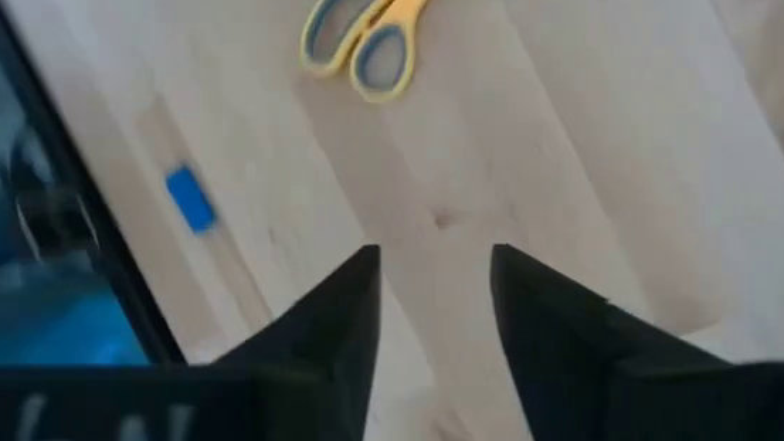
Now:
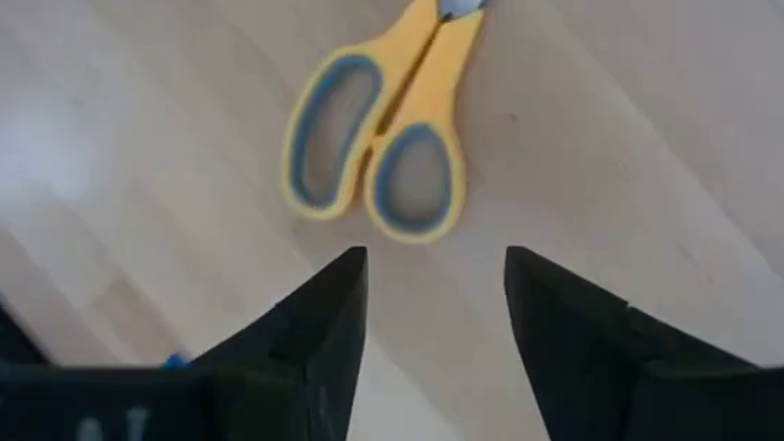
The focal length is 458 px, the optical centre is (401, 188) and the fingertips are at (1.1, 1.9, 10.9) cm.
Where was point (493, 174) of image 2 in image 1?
[432, 63]
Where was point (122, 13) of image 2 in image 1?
out of view
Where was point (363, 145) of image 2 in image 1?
[356, 31]
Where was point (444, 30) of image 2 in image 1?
out of view
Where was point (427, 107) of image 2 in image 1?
[402, 13]
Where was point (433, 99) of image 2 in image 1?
[407, 9]
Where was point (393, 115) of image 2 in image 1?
[379, 16]
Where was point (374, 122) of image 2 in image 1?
[367, 18]
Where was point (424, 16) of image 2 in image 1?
out of view
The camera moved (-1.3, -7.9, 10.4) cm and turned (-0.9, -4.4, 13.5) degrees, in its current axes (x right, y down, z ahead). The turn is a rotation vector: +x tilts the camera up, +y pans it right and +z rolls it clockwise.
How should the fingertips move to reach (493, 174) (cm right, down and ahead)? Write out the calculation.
Same point in image 1: (432, 63)
Lens distortion: small
Without the rotation = (432, 63) rotated by (0.9, 4.4, -13.5) degrees = (436, 47)
Disparity in y = 47 - 174 = -127 px
Pixels from centre = 47 - 188 = -141 px
Depth = (focal length * move down - pixels from centre * move ahead) / disparity = (458 * (-7.9) - (-141) * 10.4) / (-127) = (-3618.2 - (-1466.4)) / (-127) = -2151.8 / (-127) = 16.9 cm
Right of the camera = (x - centre x) * depth / focal length = (493 - 401) * 16.9 / 458 = 3.4 cm
Down from the camera = (y - centre y) * depth / focal length = (174 - 188) * 16.9 / 458 = -0.5 cm
Offset = (right, down, depth) - fingertips = (3.4, -0.5, 16.9) - (1.1, 1.9, 10.9) = (2.3, -2.4, 6.0) cm
Is that point where the fingertips would close? no
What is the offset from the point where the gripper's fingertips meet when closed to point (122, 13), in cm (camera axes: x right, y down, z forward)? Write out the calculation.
Same point in image 1: out of view, so can't triangulate
Depth by eye: about 20.1 cm
Right of the camera: about -12.4 cm
Down from the camera: about -7.8 cm
Offset = (right, down, depth) - fingertips = (-12.4, -7.8, 20.1) - (1.1, 1.9, 10.9) = (-13.5, -9.7, 9.2) cm
Is that point where the fingertips would close? no
